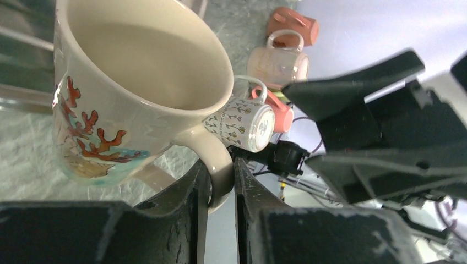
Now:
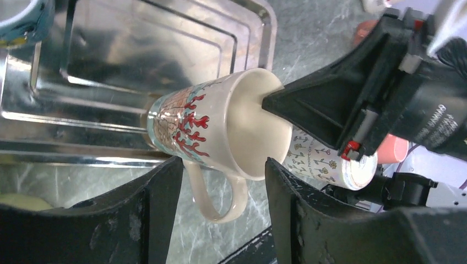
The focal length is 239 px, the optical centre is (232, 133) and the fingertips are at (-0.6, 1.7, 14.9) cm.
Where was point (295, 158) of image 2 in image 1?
[208, 121]
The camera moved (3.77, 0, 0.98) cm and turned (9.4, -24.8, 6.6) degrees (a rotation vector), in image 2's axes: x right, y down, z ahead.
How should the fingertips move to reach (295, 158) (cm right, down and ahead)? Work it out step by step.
Same point in image 1: (208, 121)
Lens distortion: small
Without the rotation = (208, 121) rotated by (-9.4, 24.8, -6.6) degrees = (316, 158)
Disparity in x = 316 - 295 = 21 px
Pixels from centre = 316 - 232 = 84 px
Depth = (focal length · move right - pixels from centre · move ahead) / disparity = (239 · 3.77 - 84 · 0.98) / 21 = (901.03 - 82.32) / 21 = 818.71 / 21 = 39.0 cm
Right of the camera = (x - centre x) · depth / focal length = (295 - 232) · 39.0 / 239 = 10.3 cm
Down from the camera = (y - centre y) · depth / focal length = (158 - 133) · 39.0 / 239 = 4.1 cm
Offset = (right, down, depth) - fingertips = (10.3, 4.1, 39.0) - (-0.6, 1.7, 14.9) = (10.9, 2.4, 24.1) cm
Between the fingers? no
